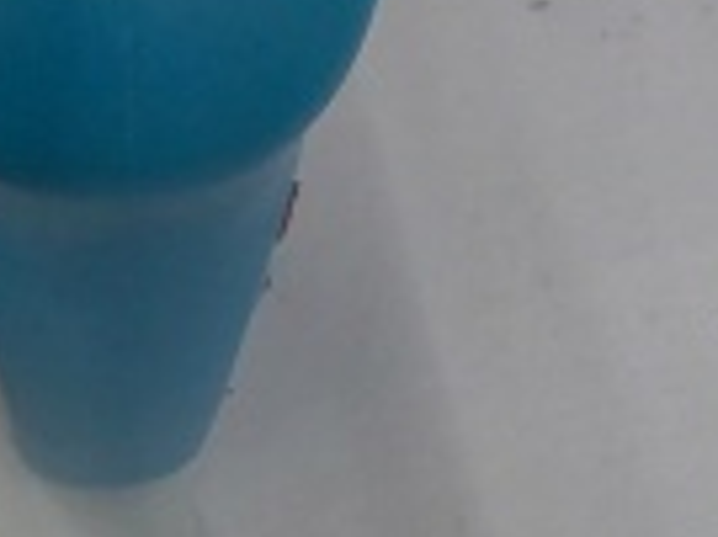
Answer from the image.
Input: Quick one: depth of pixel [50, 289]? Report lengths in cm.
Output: Approximately 12 cm.
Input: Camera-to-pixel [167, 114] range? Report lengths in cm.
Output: Depth: 9 cm.
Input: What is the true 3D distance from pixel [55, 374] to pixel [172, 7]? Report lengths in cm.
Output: Around 8 cm.
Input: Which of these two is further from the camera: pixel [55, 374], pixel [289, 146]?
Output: It's pixel [55, 374].
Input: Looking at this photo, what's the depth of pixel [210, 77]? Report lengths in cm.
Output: 9 cm, roughly.
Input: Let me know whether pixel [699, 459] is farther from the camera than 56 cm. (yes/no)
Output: no
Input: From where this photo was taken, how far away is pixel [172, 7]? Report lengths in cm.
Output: About 9 cm.
